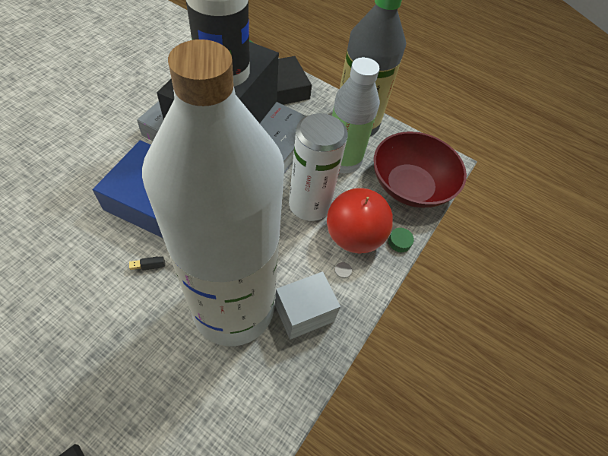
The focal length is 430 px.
the bowl seen at (419,169) depth estimate: 0.591 meters
distance to the surface at (488,296) minus distance to the surface at (115,207): 0.949 meters
the surface at (440,128) or the can seen at (316,165) in front: the can seen at (316,165)
lens-to-surface at (182,164) distance: 0.232 meters
estimated 3D distance, the can seen at (316,165) to the bowl seen at (419,169): 0.209 meters
depth at the surface at (428,5): 2.368 meters
